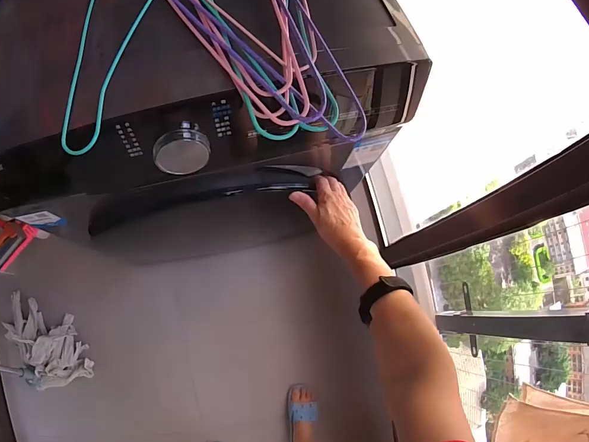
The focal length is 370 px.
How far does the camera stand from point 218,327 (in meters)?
1.035

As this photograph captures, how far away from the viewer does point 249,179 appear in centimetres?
51.1

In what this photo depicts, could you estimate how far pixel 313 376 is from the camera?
1.061m

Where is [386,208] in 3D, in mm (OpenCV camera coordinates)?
(228, -31, 881)

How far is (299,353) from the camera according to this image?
1.060 meters

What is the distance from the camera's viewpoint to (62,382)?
91.8 cm

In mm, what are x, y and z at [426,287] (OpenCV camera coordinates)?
(350, 167, 900)

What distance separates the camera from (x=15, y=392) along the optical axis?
97.6 cm

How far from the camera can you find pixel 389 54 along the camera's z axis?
1.204 ft

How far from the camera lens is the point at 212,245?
1.015 m

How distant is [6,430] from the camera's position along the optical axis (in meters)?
0.876
